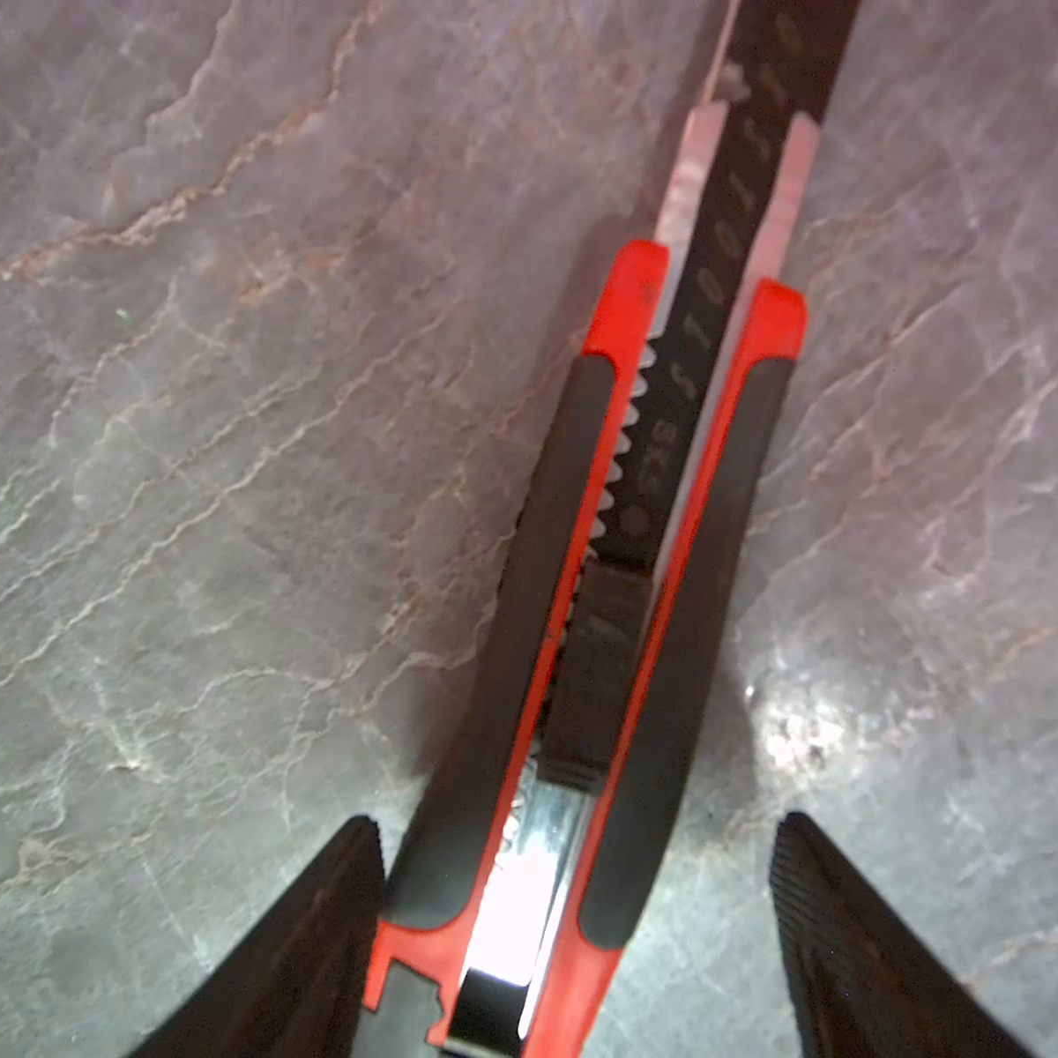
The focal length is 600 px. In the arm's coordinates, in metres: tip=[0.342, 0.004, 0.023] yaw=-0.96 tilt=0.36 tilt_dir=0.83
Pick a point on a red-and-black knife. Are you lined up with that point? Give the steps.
Red-and-black knife: pixel (659, 477)
Where the gripper would land: (563, 853)
Offset right in the picture ≈ 0.014 m
Offset up in the picture ≈ 0.056 m
Picture right, in the arm's axes = (cos(yaw), sin(yaw)) = (cos(-0.96), sin(-0.96)) = (0.574, -0.819)
Picture up, in the arm's axes = (-sin(yaw), cos(yaw)) = (0.819, 0.574)
Move = offset right × picture right + offset up × picture up = 0.014 × (0.574, -0.819) + 0.056 × (0.819, 0.574) = (0.054, 0.021) m
Goal = tip + move = (0.342, 0.004) + (0.054, 0.021) = (0.396, 0.025) m
Length of the move = √(0.054² + 0.021²) = 0.058 m
Lined up (within 0.02 m)? 0.058 ≥ 0.02, so no
